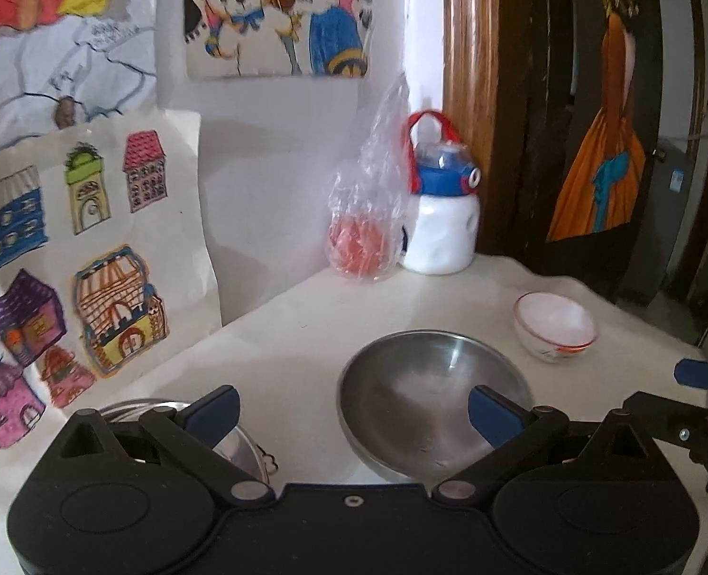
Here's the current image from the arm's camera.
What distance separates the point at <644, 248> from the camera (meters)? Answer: 1.154
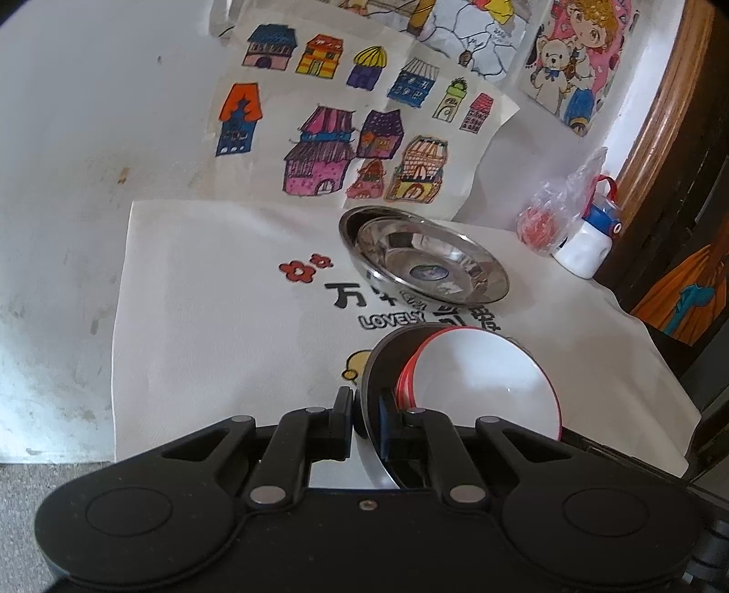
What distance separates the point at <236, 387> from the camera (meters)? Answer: 0.189
